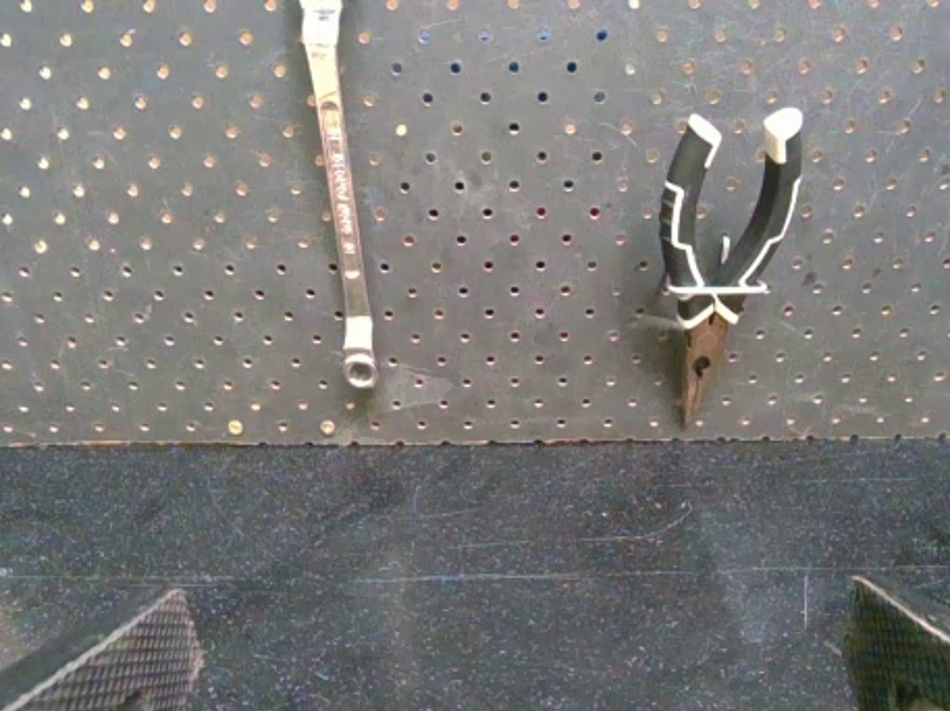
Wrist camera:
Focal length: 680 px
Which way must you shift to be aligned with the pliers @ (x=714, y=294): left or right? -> Right.
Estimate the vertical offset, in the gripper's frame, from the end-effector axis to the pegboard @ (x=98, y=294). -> 0.04m down.
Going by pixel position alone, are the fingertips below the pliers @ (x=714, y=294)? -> Yes.
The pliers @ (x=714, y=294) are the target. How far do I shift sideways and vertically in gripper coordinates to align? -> 0.08m right; 0.03m down.
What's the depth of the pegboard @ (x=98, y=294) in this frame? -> 0.34m.
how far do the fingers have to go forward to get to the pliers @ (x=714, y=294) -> 0.23m.
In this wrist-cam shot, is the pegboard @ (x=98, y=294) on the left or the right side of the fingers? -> Left.
